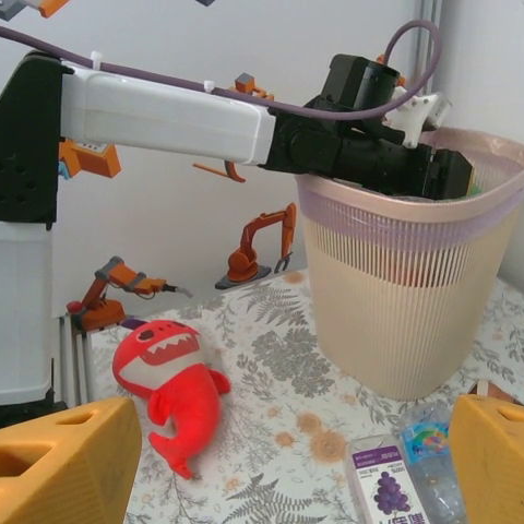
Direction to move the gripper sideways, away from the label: left.
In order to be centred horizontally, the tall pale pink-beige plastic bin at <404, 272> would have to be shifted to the left.
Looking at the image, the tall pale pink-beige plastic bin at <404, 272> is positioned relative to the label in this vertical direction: up.
